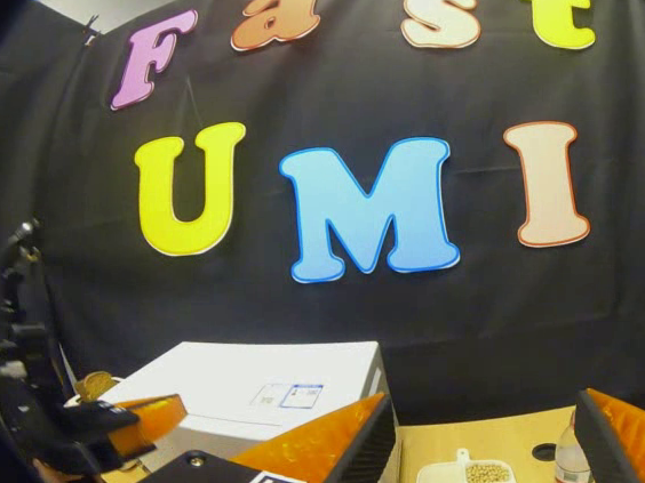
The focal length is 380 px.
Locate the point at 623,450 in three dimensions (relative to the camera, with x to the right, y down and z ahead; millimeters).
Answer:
(80, 75, 65)

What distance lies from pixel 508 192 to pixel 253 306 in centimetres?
62.2

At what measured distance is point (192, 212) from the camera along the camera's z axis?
0.819 meters

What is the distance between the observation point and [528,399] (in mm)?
668

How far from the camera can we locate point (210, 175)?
0.804 meters

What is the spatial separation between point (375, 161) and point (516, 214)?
0.322 m

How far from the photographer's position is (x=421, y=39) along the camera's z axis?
711 mm

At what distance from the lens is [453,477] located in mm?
457

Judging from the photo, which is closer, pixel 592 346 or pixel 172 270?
pixel 592 346

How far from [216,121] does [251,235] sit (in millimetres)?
310

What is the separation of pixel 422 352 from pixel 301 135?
58.7cm

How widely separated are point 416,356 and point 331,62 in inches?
30.17

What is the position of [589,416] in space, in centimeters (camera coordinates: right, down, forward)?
(9.1, 7.8, 9.5)

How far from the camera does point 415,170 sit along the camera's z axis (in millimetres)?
722

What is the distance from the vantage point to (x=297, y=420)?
1.226 feet

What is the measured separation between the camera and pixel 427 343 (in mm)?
731

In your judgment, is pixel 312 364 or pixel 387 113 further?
pixel 387 113

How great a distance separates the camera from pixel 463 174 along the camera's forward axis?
2.297 feet

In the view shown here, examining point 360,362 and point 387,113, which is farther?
point 387,113

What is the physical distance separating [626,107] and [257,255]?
923 millimetres

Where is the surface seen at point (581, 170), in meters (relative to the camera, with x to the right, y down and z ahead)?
(0.542, -0.184, 0.629)
